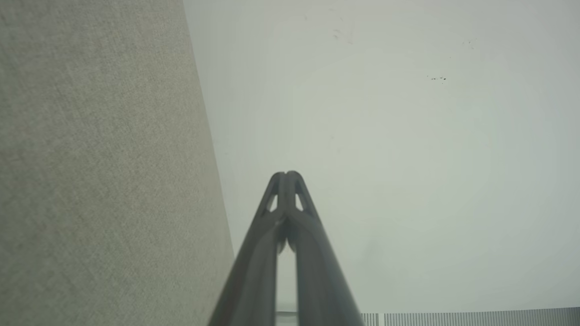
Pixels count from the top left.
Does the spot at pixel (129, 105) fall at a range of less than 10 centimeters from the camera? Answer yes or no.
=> No.
